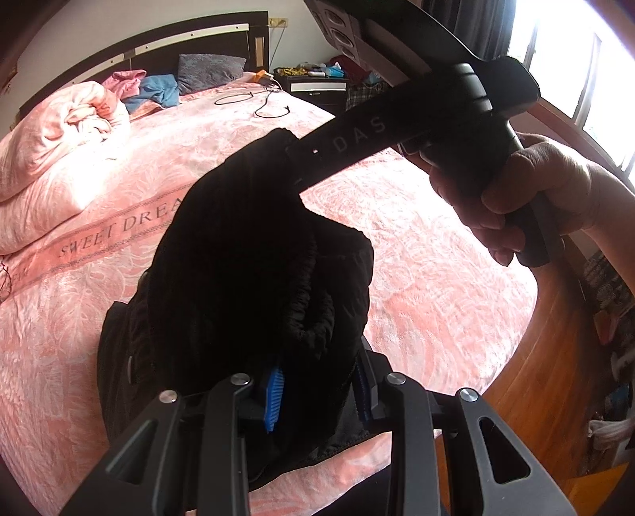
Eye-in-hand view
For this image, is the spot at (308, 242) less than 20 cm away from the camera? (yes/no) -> Yes.
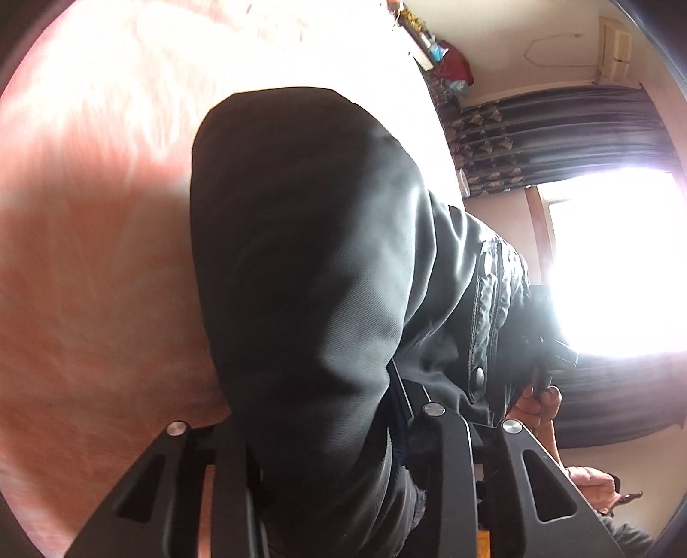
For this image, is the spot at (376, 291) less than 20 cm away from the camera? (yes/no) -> Yes.
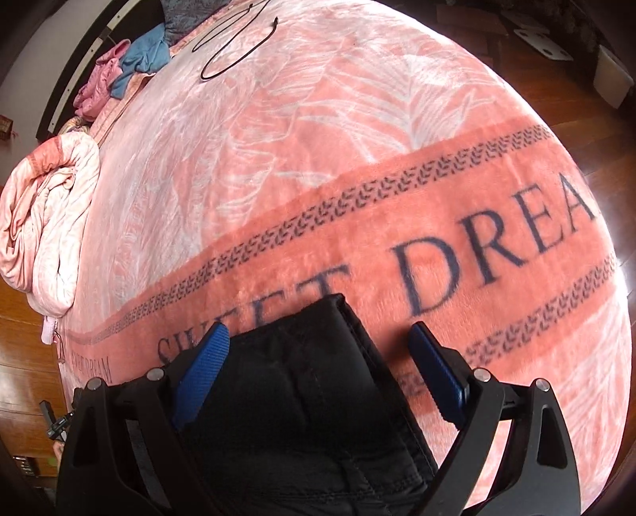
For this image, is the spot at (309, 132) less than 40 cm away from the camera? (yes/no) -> Yes.
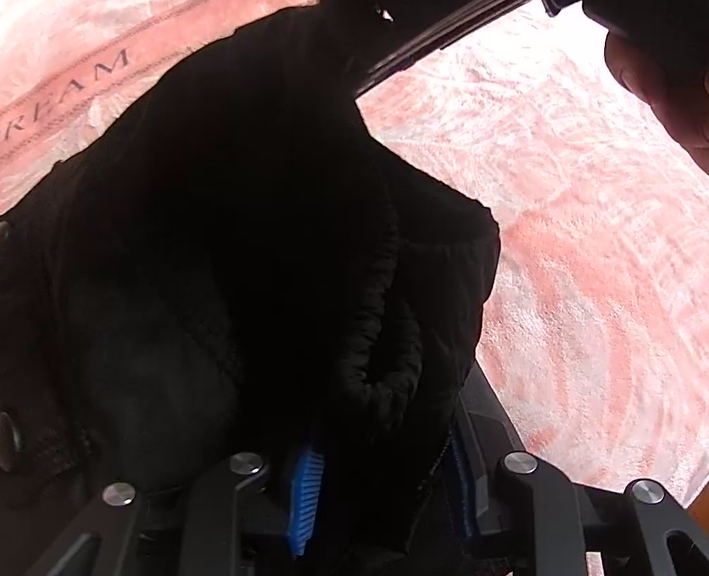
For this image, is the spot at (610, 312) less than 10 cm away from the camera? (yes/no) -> No.
